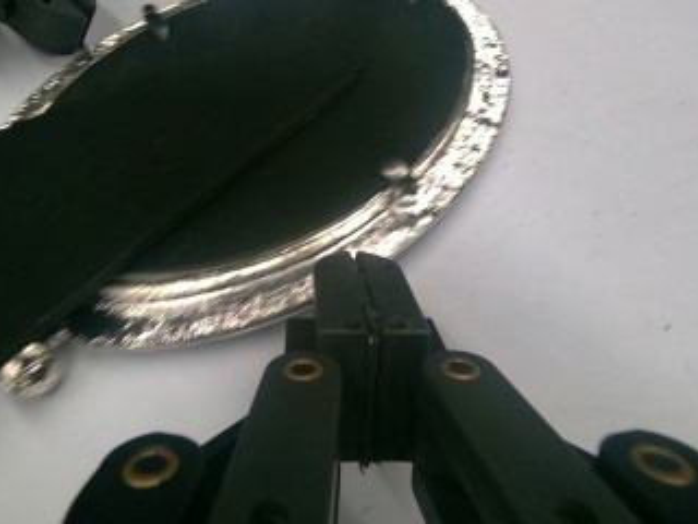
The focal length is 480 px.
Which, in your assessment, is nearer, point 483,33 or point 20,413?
point 20,413

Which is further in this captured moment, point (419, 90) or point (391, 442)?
point (419, 90)

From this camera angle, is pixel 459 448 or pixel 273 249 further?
pixel 273 249

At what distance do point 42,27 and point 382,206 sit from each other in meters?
0.139

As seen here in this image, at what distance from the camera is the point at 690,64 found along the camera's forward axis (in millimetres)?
166

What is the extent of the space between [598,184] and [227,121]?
109mm

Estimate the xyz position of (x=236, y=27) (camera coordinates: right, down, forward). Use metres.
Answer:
(-0.042, -0.088, 0.174)

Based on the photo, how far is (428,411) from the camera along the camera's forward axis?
0.220ft

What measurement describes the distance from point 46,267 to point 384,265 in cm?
7.5

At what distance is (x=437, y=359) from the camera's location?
0.241ft

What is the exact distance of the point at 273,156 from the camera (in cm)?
13.2

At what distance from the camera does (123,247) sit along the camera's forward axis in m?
0.105

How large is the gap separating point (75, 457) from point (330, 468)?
0.246 ft

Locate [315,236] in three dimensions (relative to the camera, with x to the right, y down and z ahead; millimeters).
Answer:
(-8, -6, 110)

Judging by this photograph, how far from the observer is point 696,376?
0.112 meters

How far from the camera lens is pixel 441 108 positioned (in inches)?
5.59

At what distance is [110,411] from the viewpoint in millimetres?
102

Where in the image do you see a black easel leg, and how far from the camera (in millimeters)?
(68,206), 113 millimeters
